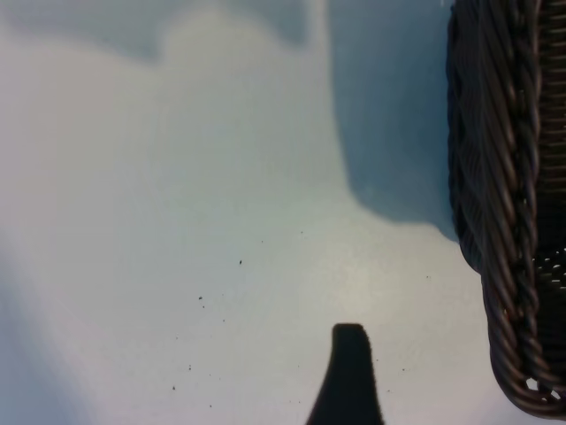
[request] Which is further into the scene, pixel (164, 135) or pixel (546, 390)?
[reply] pixel (164, 135)
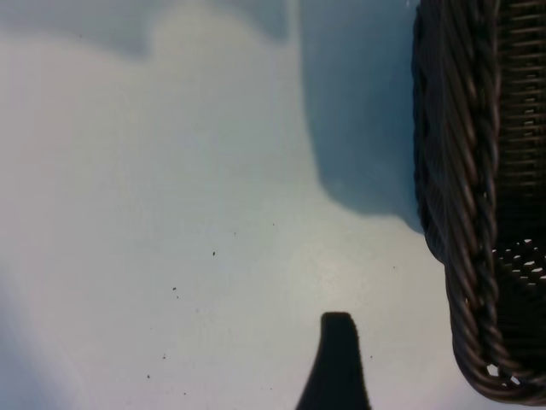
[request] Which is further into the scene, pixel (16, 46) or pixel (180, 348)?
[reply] pixel (180, 348)
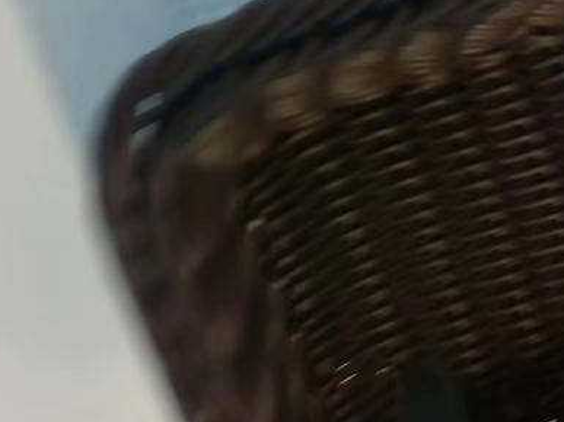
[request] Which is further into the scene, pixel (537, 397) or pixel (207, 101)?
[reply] pixel (537, 397)
